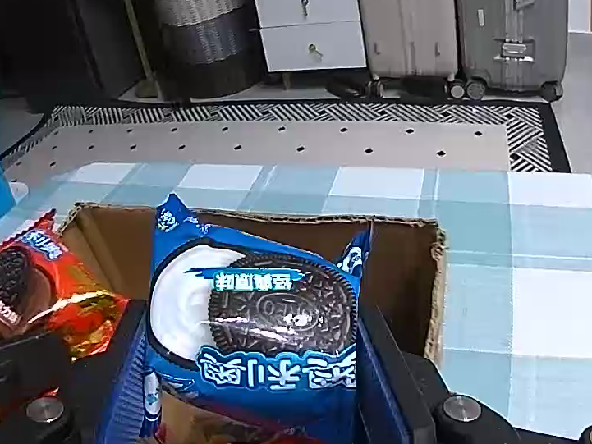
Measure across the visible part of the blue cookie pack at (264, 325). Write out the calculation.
Physical size ~ 4.7 cm
Opposite edges: (149, 305), (356, 342)
Size in pixels = sqrt((356 - 149)**2 + (342 - 305)**2) = 210 px
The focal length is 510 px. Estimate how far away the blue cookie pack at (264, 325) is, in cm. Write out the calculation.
Depth = focal length * physical size / size in pixels = 510 * 4.7 / 210 = 11.4 cm
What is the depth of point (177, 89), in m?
2.47
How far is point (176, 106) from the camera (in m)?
2.38
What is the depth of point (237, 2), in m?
2.21
